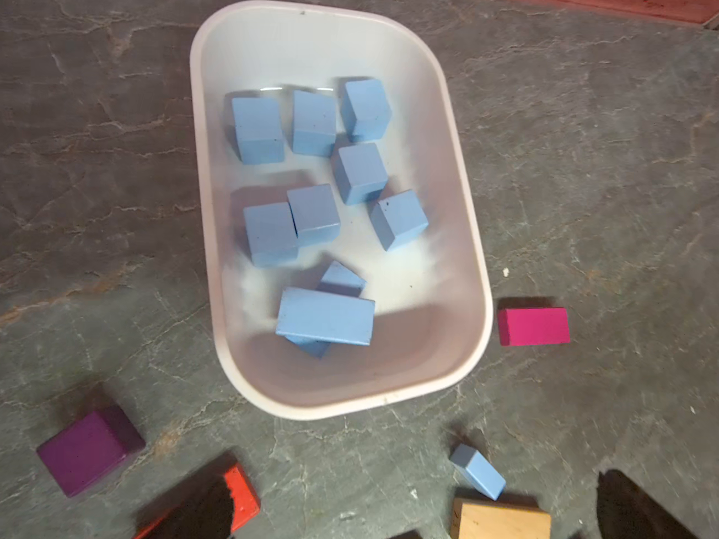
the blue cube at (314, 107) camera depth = 0.268 m
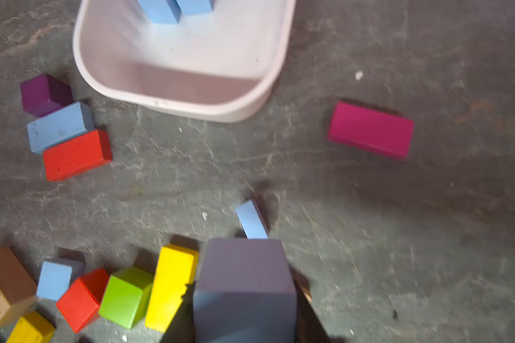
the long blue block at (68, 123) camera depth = 0.237 m
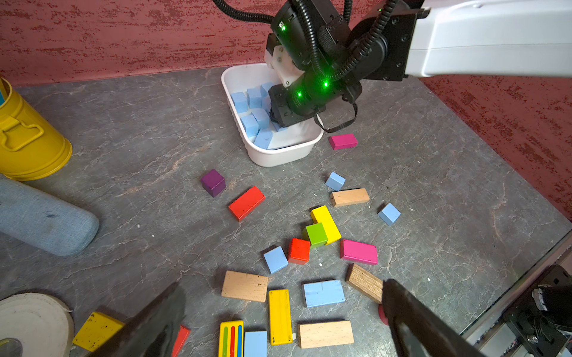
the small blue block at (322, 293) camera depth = 0.299 m
